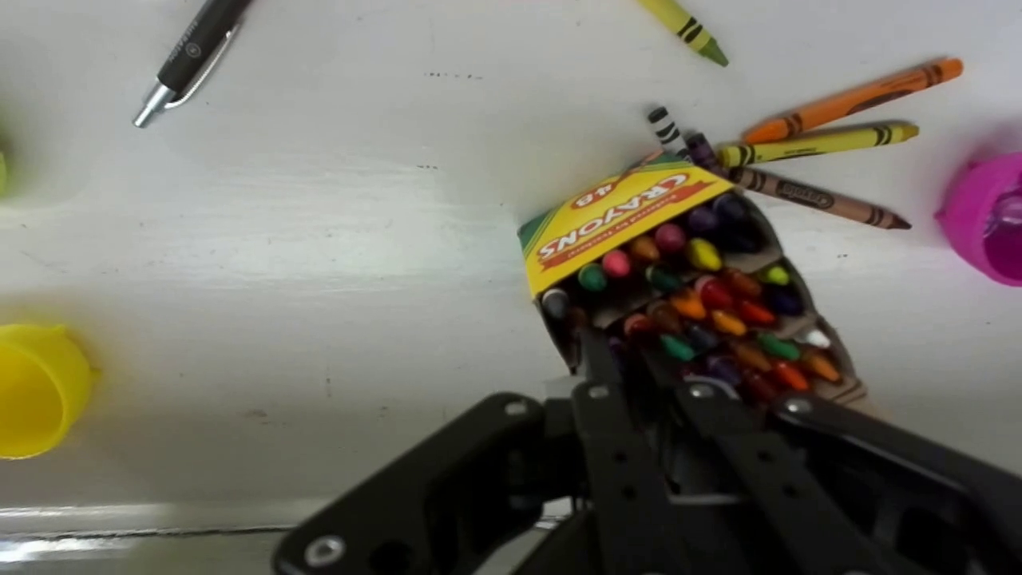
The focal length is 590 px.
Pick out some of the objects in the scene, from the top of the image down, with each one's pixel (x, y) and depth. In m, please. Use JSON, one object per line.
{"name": "black pen", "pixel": [206, 38], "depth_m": 0.226}
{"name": "orange crayon", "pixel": [806, 117], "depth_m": 0.250}
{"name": "yellow crayon", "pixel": [735, 156], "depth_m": 0.254}
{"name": "brown crayon", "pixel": [810, 196], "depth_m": 0.263}
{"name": "pink plastic cup", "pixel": [971, 215], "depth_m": 0.250}
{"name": "red crayon", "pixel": [669, 237], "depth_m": 0.176}
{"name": "orange crayon", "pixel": [643, 248], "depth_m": 0.178}
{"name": "yellow crayon", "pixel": [703, 255], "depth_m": 0.171}
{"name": "red crayon", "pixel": [615, 263], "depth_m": 0.179}
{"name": "red crayon", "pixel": [712, 291], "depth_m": 0.167}
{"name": "orange crayon", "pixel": [686, 301], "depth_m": 0.169}
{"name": "red crayon", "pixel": [752, 313], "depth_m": 0.165}
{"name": "orange crayon", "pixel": [724, 322], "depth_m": 0.165}
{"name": "orange crayon", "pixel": [748, 354], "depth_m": 0.164}
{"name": "orange crayon", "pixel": [815, 362], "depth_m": 0.160}
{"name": "orange crayon", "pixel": [786, 373], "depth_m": 0.161}
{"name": "yellow plastic cup", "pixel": [46, 381], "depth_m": 0.278}

